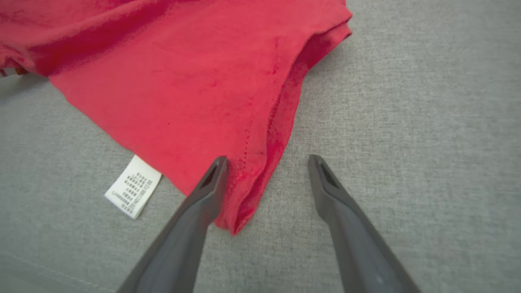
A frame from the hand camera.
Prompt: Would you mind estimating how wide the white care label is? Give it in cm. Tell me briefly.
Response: roughly 3.0 cm

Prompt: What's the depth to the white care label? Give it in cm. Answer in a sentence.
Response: The depth is 11.8 cm.

